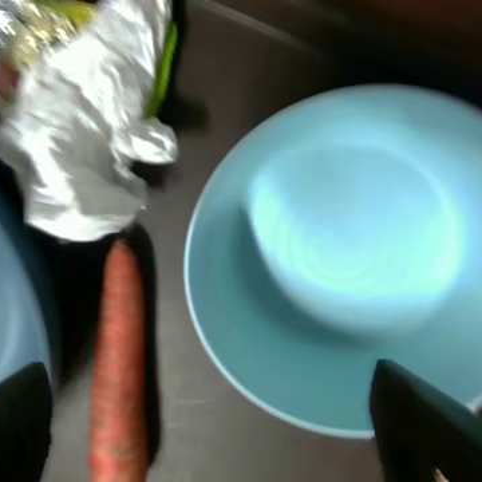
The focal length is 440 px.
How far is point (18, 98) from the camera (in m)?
0.176
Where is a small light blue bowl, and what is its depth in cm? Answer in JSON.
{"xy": [379, 234], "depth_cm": 18.4}
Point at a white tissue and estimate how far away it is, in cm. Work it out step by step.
Position in the image: (72, 134)
Edge pixels: (79, 33), (87, 239)
Span in the image = √((87 − 79)² + (239 − 33)²) = 206 px
Actual span ≈ 7.6 cm
Distance from the camera = focal length × actual span ÷ span in the image = 440 × 7.6 ÷ 206 = 16.2 cm
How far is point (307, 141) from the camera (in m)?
0.179
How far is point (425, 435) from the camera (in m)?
0.070
